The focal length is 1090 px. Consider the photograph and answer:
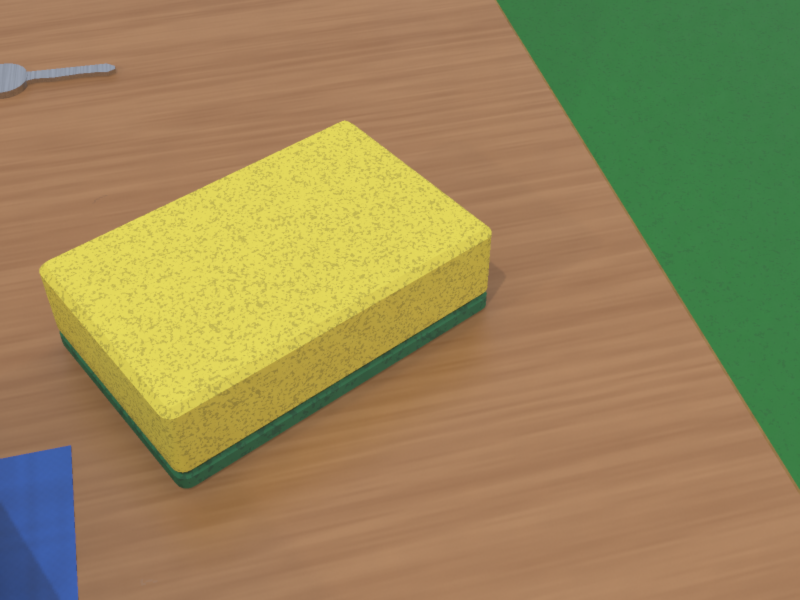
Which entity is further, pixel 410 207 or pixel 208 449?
pixel 410 207

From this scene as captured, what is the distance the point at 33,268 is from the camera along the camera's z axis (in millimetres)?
334

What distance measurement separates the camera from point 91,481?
279 millimetres

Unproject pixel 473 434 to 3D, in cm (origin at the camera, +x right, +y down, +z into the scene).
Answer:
(2.0, 3.6, 28.9)

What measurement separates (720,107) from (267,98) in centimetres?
132.2

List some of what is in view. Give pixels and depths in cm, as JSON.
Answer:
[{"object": "sponge", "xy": [266, 296], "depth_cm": 28.2}]

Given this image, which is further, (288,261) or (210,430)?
(288,261)

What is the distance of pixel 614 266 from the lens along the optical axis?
1.098 ft

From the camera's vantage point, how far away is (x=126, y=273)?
288 mm

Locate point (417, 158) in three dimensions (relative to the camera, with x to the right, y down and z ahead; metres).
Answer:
(0.006, -0.048, 0.372)

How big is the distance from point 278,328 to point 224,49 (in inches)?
7.21

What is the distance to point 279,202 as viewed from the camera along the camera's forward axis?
0.308 meters

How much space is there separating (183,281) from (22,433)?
6.0 cm

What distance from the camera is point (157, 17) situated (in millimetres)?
436

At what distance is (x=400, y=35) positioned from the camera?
427 millimetres

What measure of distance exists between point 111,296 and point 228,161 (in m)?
0.102

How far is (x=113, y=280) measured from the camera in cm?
28.6
